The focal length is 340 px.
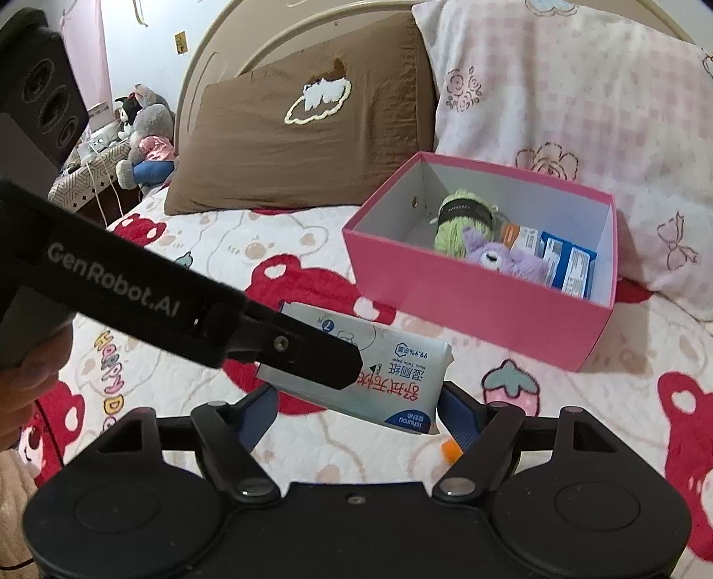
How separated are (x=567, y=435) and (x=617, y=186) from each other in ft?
1.45

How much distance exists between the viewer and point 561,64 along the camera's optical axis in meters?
0.32

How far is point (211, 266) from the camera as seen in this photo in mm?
566

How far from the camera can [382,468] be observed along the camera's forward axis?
278 millimetres

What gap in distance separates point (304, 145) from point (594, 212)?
18.90 inches

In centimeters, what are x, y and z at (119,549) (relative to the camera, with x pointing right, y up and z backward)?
(-3.7, -3.9, -3.1)

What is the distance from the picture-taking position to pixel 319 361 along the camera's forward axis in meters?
0.11

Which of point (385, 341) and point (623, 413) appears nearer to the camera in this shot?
point (385, 341)

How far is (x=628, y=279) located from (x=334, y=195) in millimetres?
488

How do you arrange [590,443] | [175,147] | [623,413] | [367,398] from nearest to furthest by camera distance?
[590,443] < [367,398] < [623,413] < [175,147]

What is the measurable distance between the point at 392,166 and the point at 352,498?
1.728 ft

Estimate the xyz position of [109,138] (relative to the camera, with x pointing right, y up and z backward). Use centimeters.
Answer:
(-114.0, 72.7, -116.9)

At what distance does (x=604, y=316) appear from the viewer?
23.6cm

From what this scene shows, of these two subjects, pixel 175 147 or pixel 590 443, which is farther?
pixel 175 147

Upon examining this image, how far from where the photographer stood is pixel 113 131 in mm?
1179

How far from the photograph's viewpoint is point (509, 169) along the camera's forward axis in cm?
40.3

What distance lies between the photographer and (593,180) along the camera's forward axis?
36.5cm

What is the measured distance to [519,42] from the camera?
335 millimetres

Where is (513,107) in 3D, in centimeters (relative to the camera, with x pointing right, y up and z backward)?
(21.5, 25.5, -38.9)

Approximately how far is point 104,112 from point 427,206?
1614mm

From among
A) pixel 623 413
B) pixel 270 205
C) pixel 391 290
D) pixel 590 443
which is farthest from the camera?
pixel 270 205

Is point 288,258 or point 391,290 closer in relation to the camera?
point 391,290

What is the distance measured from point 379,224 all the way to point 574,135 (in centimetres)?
30.2
